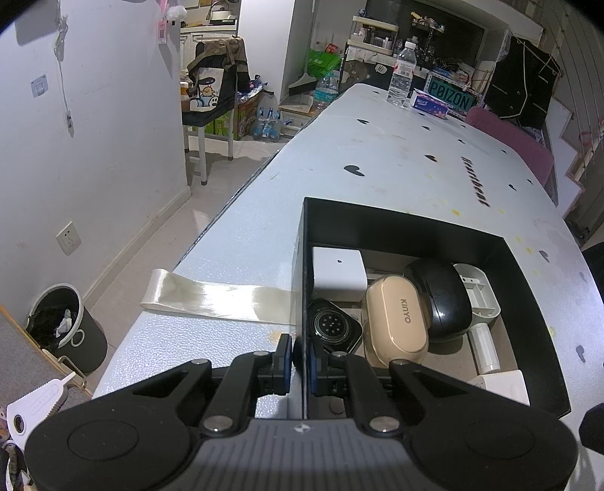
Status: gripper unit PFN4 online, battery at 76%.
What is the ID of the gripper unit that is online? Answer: PFN4
What's the camera depth reading for the beige KINYO case at pixel column 396, row 321, in m? Answer: around 0.18 metres
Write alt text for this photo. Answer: A robot gripper reaches toward a black open box of small electronic items on a long, light-coloured table in a cluttered home.
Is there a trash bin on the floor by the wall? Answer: Yes, a dark bin stands on the floor at the left, near the wall.
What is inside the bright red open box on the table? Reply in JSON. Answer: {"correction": "The open box is black, not red.", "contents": "a beige KINYO case, a glossy black rounded item, a dark square device and several white items"}
